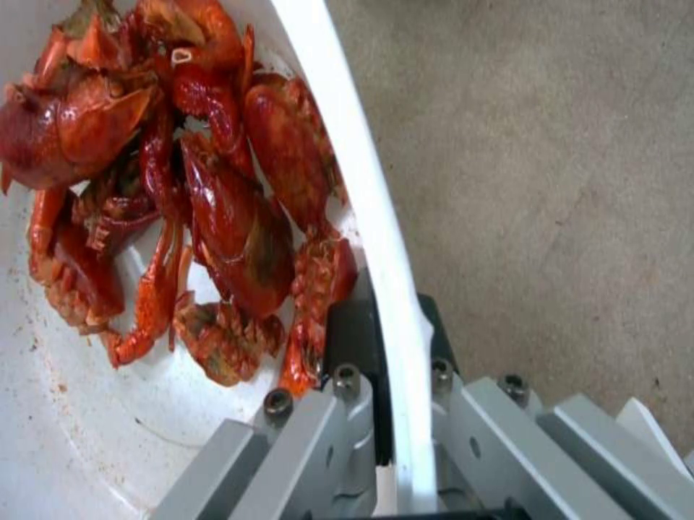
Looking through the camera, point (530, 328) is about 68 cm away.
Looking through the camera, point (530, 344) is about 68 cm away.
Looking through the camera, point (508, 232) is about 66 cm away.
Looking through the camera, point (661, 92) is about 58 cm away.
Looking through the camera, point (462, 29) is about 63 cm away.
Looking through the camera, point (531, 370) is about 69 cm away.
